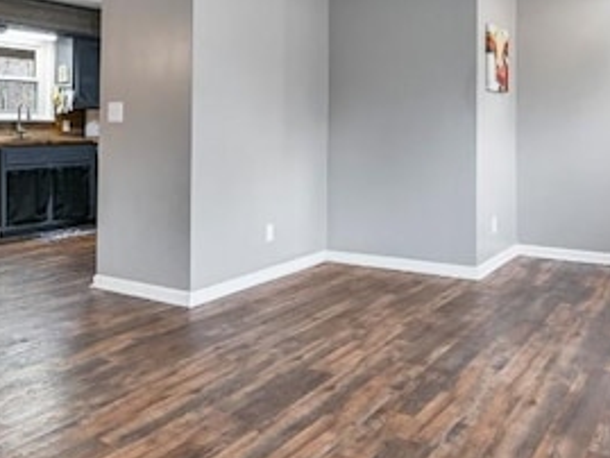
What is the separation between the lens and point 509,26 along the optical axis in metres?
5.73

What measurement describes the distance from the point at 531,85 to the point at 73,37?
4.83 meters

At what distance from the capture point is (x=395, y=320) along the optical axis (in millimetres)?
4237

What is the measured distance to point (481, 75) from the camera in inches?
203

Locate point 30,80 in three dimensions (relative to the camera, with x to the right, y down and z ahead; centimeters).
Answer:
(-303, -166, 766)

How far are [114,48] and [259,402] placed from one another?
2769 mm

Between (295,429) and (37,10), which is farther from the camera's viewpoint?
(37,10)

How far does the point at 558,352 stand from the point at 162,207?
2508 millimetres

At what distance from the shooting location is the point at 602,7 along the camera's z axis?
18.1ft

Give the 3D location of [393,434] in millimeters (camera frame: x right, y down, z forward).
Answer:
(333, 754, 2767)

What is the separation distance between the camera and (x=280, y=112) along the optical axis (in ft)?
17.1

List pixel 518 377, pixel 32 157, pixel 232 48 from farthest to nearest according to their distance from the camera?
pixel 32 157, pixel 232 48, pixel 518 377

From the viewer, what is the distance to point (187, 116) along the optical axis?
4386 mm

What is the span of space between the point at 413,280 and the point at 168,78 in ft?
7.52

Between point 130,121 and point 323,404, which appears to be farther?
point 130,121

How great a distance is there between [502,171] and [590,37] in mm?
1324

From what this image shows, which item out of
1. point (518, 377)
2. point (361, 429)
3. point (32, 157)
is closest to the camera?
point (361, 429)

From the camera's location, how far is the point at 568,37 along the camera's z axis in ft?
18.7

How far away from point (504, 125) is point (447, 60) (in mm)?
909

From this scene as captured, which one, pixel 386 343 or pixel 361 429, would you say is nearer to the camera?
pixel 361 429

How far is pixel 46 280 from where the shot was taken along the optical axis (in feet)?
17.2

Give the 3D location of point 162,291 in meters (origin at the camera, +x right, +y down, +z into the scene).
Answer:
(-0.92, 0.38, 4.64)

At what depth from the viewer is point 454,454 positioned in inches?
103
